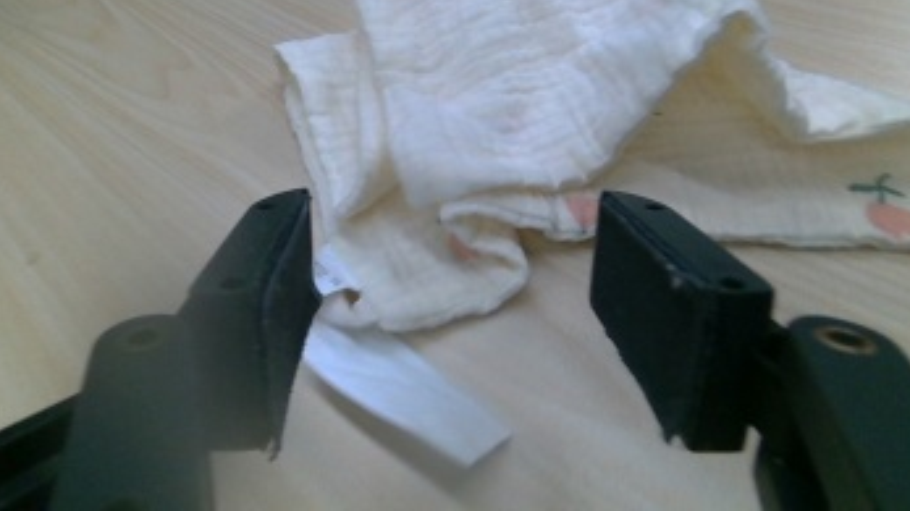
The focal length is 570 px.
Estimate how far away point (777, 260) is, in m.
0.181
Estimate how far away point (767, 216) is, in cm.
19.1
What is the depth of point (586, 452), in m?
0.153
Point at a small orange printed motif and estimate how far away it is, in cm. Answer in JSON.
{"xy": [895, 218], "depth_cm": 18.4}
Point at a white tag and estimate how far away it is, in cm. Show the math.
Position in the image: (405, 386)
Edge pixels: (383, 422), (423, 360)
Size in pixels = √((423 − 383)² + (422 − 360)²) = 74 px
Real size ≈ 2.1 cm
Depth = focal length × real size ÷ size in pixels = 570 × 2.1 ÷ 74 = 16.2 cm
